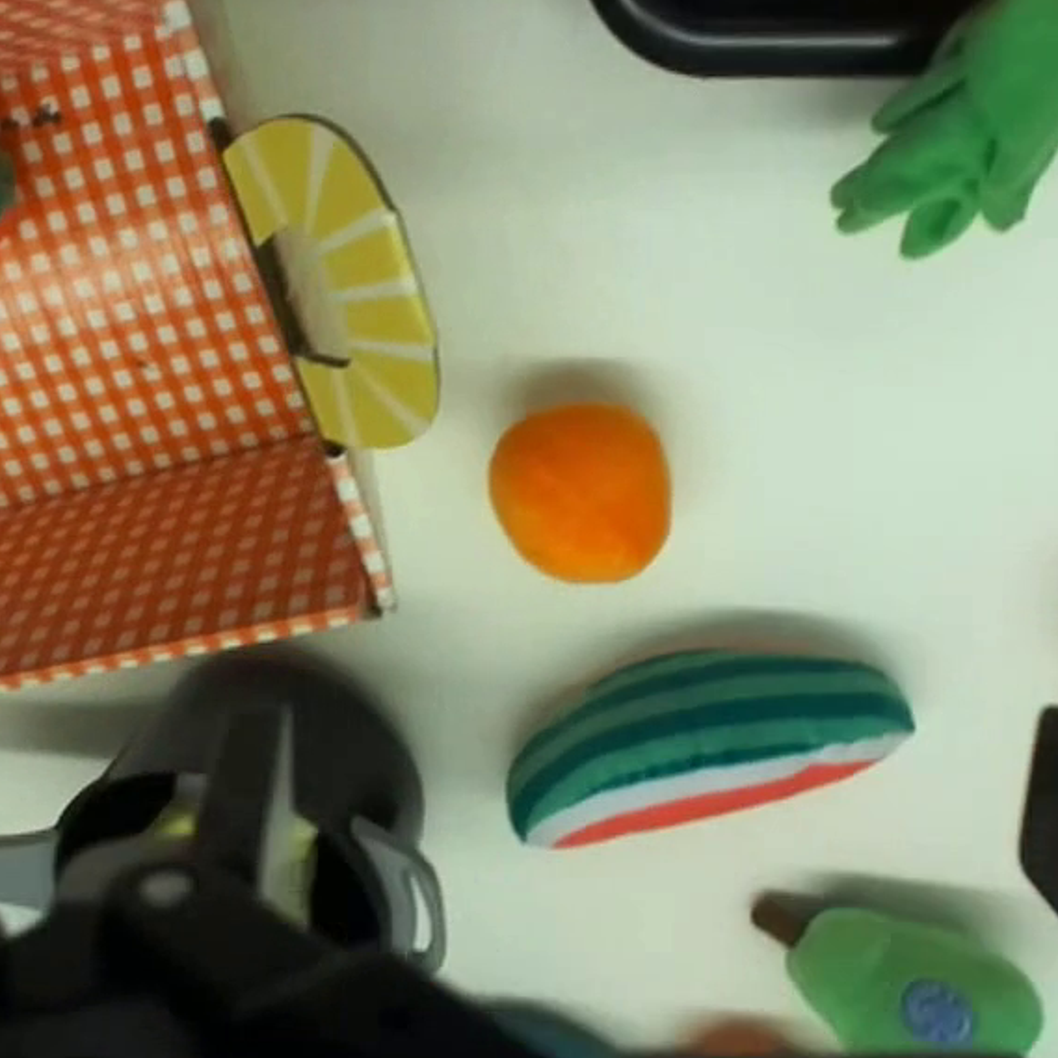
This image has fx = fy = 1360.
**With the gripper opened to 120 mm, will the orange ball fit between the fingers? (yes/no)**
yes

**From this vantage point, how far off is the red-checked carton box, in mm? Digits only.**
401

